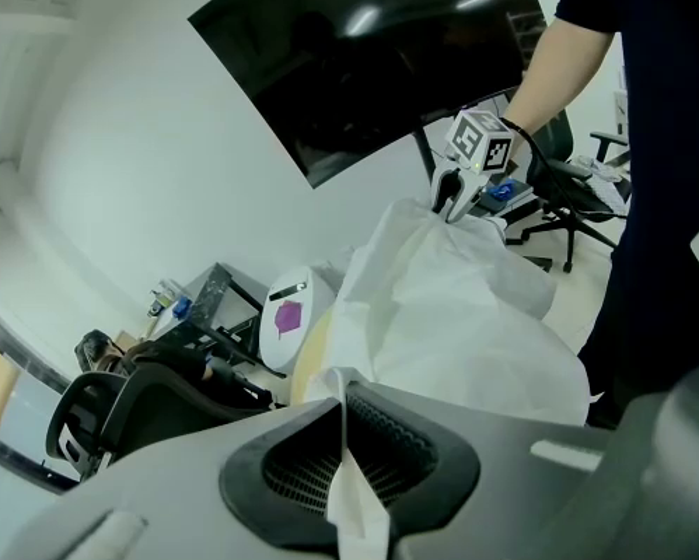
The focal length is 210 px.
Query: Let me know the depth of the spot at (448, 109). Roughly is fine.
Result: approx. 22 in
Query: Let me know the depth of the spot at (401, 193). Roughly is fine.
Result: approx. 46 in
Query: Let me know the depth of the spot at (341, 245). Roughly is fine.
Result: approx. 53 in
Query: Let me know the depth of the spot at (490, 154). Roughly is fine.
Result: approx. 10 in
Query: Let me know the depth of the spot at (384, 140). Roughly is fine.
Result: approx. 24 in
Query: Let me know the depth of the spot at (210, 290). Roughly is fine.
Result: approx. 44 in
